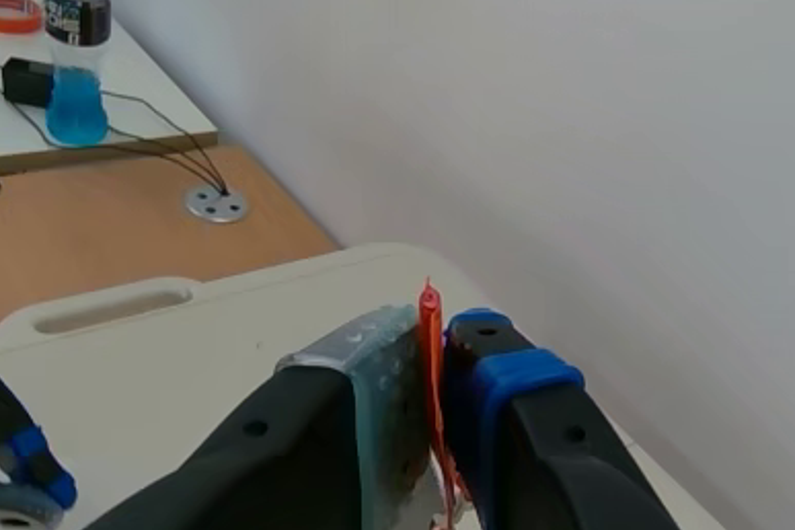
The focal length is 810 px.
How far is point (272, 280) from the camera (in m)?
0.618
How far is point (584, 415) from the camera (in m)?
0.095
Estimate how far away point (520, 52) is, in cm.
75.6
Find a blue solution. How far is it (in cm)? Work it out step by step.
Location: (79, 120)
Endpoints: (78, 68), (78, 144)
Size in pixels = 144 − 68 = 76 px
Physical size ≈ 9.6 cm
Depth = focal length × physical size / size in pixels = 810 × 9.6 / 76 = 102.3 cm
